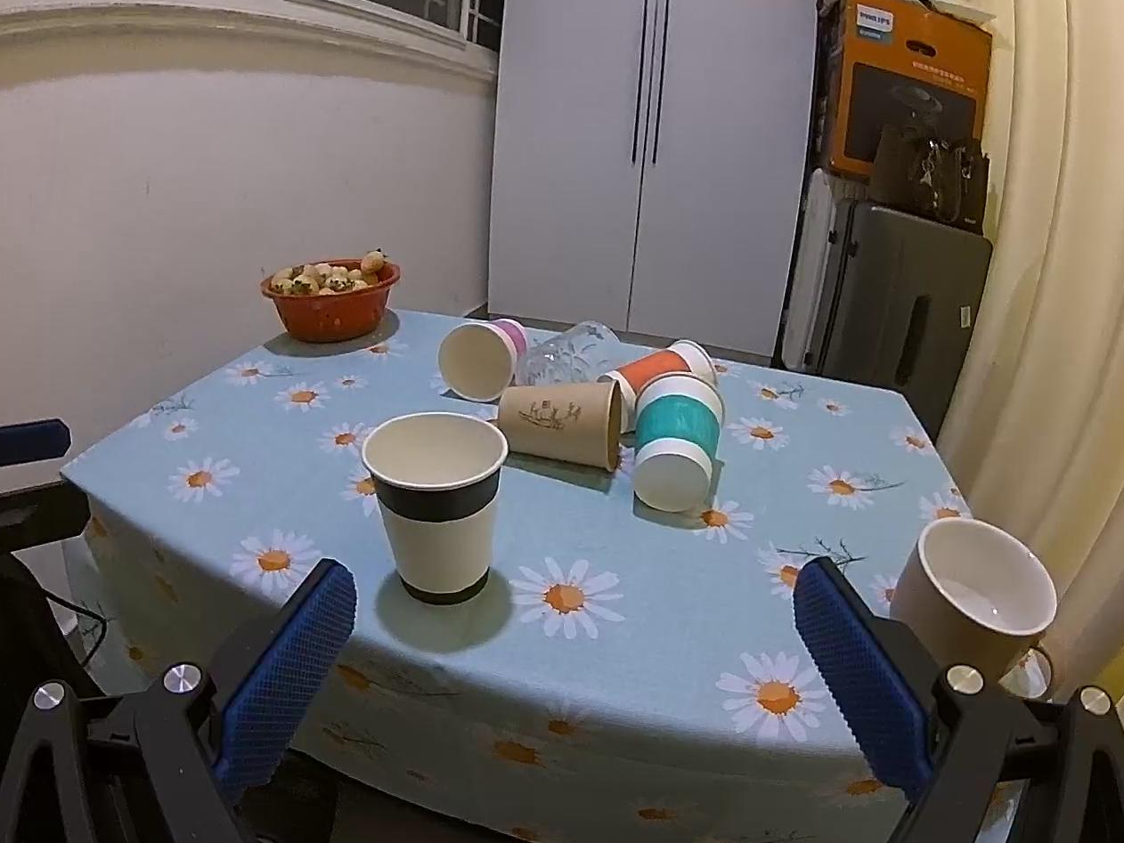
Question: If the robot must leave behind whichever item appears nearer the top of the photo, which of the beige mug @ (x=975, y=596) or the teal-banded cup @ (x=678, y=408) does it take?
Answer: the beige mug

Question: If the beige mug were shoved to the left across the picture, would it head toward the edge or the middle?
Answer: the middle

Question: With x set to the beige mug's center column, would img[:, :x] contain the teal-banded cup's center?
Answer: yes

